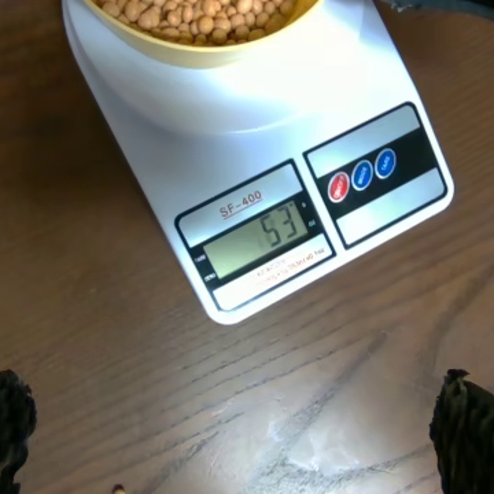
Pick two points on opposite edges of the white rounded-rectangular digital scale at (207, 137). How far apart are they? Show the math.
Physical size ≈ 15.1 cm
Edge pixels: (132, 171), (390, 37)
Apparent size = √((390 − 132)² + (171 − 37)²) = 291 px
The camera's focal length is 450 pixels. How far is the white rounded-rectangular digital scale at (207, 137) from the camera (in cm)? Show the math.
Distance = focal length × physical size / apparent size = 450 × 15.1 / 291 = 23.4 cm
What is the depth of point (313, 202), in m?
0.23
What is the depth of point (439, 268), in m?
0.26
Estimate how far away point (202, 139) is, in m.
0.22
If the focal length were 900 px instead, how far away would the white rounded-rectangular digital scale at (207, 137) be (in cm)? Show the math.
Distance = focal length × physical size / apparent size = 900 × 15.1 / 291 = 46.7 cm
